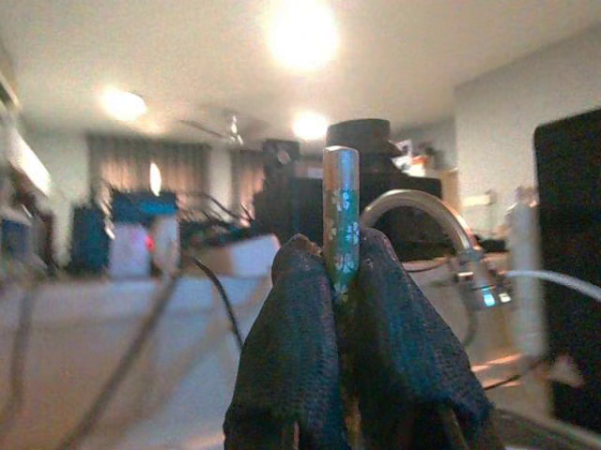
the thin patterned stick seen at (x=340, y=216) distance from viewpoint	8 centimeters
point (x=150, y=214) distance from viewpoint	47 centimeters
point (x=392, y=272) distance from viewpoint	7 centimeters
